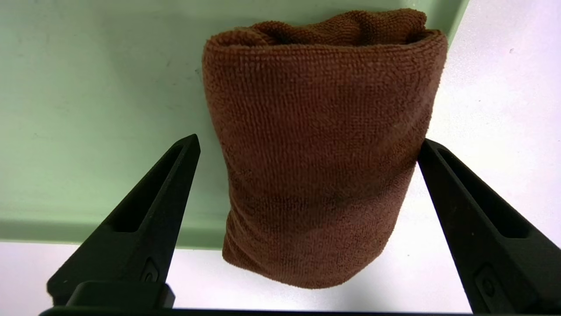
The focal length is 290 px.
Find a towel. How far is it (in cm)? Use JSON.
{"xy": [324, 144], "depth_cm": 9.1}
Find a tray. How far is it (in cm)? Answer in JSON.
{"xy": [87, 87], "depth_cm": 13.8}
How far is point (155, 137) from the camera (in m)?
0.155
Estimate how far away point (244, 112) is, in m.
0.081
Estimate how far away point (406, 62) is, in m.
0.083
